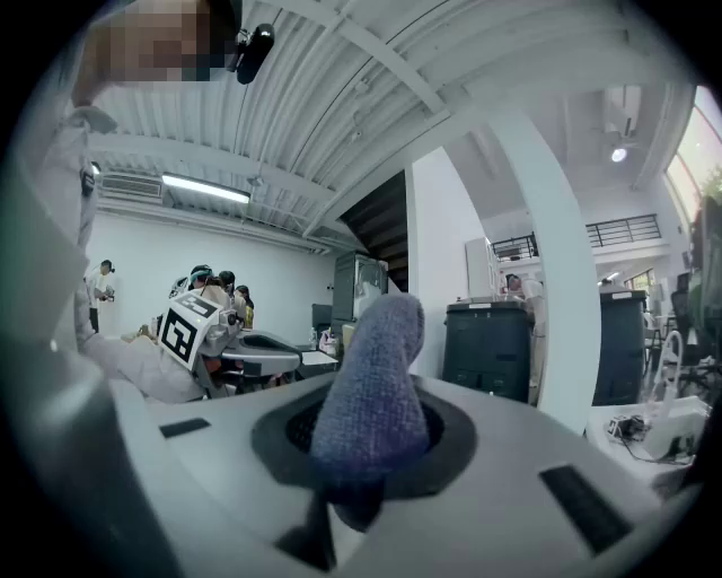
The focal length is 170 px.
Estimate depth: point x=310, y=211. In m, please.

2.62

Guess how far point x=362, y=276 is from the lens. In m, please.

1.99

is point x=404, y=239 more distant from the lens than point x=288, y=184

Yes

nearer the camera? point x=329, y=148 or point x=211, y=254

point x=329, y=148

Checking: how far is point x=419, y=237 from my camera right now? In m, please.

1.27

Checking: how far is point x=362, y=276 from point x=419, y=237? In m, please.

0.89

